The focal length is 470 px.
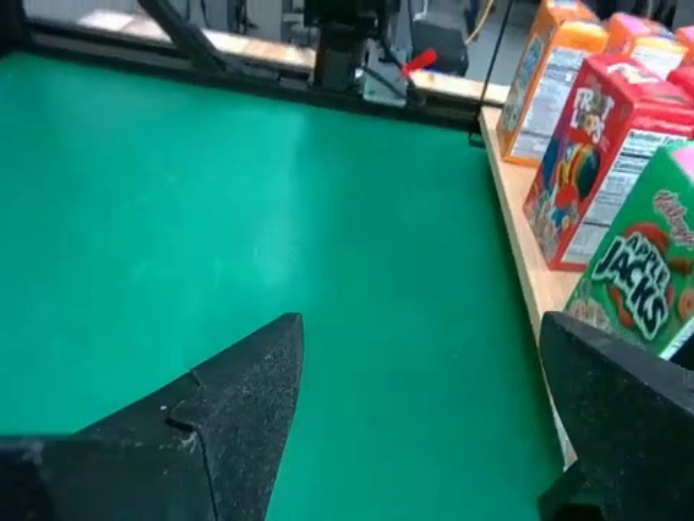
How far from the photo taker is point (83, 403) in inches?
10.06

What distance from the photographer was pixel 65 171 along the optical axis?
1.309 feet

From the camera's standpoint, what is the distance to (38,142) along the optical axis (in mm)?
425

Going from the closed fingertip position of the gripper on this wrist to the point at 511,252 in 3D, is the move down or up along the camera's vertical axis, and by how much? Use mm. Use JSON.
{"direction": "up", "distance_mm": 25}

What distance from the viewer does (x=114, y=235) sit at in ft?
1.152

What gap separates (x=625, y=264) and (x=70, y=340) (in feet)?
0.981

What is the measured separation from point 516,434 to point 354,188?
251 mm

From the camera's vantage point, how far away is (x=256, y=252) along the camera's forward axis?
353 mm

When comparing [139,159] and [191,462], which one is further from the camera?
[139,159]

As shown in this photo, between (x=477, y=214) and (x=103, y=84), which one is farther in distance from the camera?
(x=103, y=84)

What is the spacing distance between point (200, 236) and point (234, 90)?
0.255m

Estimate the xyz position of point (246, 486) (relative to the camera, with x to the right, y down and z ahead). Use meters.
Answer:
(-0.016, 0.036, 0.076)

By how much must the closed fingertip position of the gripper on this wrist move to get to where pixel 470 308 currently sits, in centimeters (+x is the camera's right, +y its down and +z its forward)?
(7.0, 1.7, 22.7)

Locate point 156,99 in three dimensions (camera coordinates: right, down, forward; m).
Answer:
(-0.199, -0.170, 0.512)

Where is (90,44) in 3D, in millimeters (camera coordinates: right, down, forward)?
(-292, -248, 560)

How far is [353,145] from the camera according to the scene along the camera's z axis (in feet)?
1.602

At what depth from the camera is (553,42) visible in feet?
1.111

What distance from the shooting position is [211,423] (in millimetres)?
64

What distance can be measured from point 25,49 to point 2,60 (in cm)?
2.7

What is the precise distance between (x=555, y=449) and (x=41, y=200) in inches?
15.55

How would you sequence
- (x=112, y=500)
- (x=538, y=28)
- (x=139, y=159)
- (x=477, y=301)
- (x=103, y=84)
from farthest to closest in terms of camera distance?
(x=103, y=84), (x=139, y=159), (x=538, y=28), (x=477, y=301), (x=112, y=500)

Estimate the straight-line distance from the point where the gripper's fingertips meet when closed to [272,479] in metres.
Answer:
0.045

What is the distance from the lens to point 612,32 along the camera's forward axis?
1.198 feet

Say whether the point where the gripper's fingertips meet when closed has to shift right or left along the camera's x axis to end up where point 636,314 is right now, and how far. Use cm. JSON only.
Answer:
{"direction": "right", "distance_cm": 10.5}

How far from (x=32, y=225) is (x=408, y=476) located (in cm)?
30.6

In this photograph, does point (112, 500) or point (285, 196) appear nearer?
point (112, 500)

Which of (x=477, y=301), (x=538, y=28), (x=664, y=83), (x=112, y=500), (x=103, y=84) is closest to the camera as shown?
(x=112, y=500)
